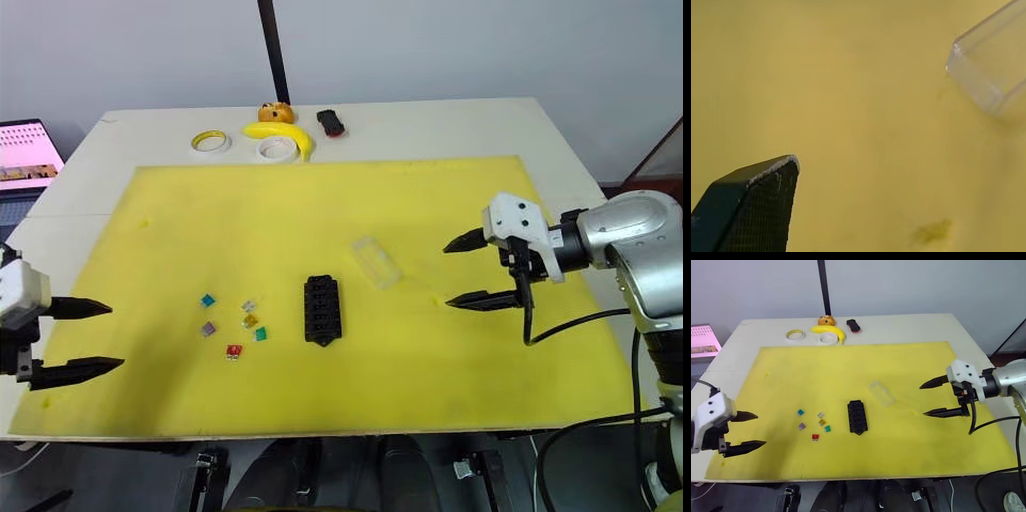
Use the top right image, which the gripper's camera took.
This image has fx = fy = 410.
So how far away from us is point <705, 220> in this picture (meters)? -> 0.068
So how far away from us is point <781, 194> in this picture (meters)? -> 0.094
Could you estimate how far point <974, 228> is from the camera (meters)? -> 0.159
How far from the camera would you say point <959, 122> is (meters)? -> 0.177
From the camera's point of view, which is nearer: point <998, 119> or point <753, 231>? -> point <753, 231>
How far away does point <727, 225> sit from the point where this was shot (meters)? -> 0.066
I'm wondering how far point <781, 194> is from point <959, 122>. Give it in meters. -> 0.105
